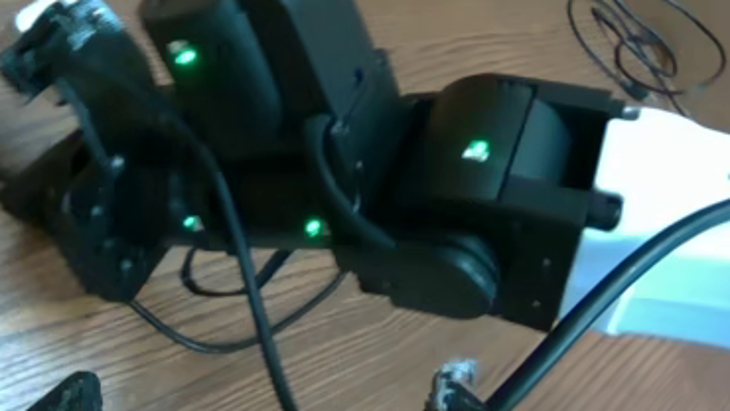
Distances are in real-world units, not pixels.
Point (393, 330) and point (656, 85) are 605 mm apart.
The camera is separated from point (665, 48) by 932 mm.
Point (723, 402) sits 707 mm from the camera.
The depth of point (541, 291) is 217 mm.
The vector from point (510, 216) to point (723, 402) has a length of 626 mm.
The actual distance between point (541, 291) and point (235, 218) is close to 114 mm.
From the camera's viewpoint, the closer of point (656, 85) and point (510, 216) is point (510, 216).
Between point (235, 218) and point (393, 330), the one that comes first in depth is point (235, 218).
